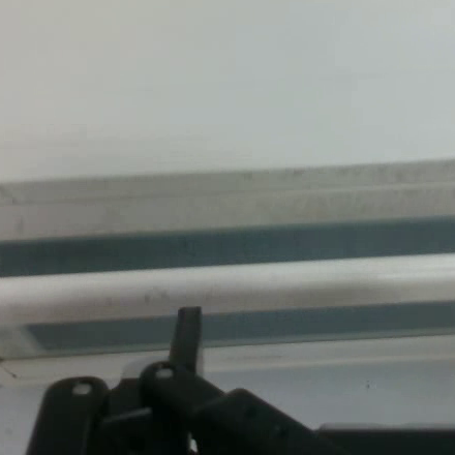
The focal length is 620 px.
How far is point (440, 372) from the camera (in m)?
0.541
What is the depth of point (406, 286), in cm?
28.0
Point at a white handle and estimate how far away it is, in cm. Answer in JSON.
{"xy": [236, 280], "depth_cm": 27.9}
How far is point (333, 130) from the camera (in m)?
0.302
